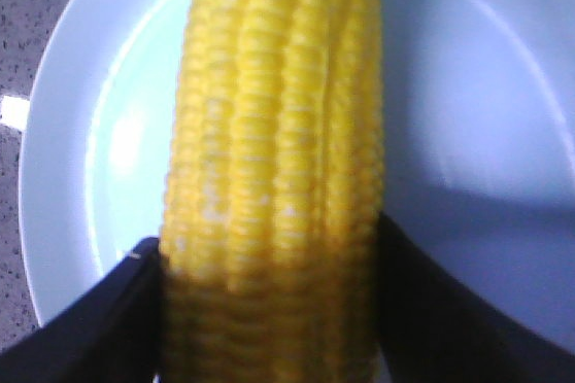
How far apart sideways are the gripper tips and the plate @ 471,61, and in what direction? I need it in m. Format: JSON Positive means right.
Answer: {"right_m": 0.047}
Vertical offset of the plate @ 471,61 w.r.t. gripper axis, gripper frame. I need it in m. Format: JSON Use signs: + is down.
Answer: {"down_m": -0.044}
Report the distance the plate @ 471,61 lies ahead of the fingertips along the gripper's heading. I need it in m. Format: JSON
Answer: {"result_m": 0.022}
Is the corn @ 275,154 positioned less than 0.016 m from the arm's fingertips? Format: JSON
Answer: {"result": false}
